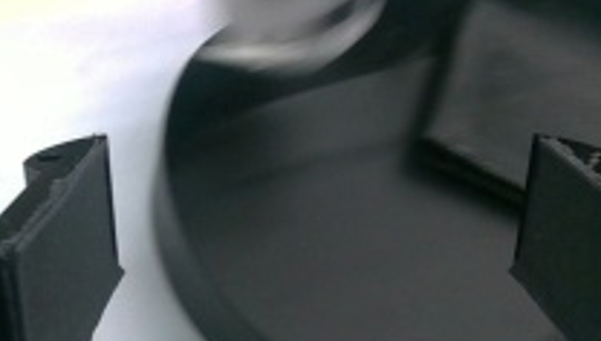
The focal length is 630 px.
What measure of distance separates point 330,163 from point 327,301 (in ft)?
0.185

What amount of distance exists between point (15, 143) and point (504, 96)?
18.5 cm

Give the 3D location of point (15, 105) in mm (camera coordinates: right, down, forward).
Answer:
(-99, -23, 211)

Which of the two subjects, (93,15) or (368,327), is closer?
(368,327)

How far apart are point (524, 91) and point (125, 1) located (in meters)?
0.169

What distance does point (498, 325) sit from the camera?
213 mm

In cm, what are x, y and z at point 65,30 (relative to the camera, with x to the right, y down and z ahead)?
(-9.1, -5.4, 23.8)

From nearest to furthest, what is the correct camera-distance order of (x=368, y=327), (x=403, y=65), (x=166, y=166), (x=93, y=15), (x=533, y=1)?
(x=166, y=166) < (x=368, y=327) < (x=93, y=15) < (x=403, y=65) < (x=533, y=1)

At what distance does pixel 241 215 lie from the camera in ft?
0.684

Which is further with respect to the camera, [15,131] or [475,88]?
[475,88]

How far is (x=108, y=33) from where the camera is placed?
0.797 feet

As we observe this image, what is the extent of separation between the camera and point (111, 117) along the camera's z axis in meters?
0.219

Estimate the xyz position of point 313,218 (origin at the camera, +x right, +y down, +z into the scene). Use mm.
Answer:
(4, 16, 217)

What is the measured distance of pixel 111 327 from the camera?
17.5 cm

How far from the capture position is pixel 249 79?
0.234 m

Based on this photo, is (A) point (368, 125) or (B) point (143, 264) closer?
(B) point (143, 264)

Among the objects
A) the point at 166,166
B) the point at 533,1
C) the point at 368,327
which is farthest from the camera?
the point at 533,1

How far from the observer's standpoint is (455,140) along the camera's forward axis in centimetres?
23.7

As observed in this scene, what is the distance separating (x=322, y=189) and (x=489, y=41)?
0.108 meters

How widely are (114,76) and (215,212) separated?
0.227ft

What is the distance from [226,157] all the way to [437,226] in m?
0.080

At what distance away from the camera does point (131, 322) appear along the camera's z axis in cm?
17.8

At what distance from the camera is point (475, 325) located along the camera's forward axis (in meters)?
0.210
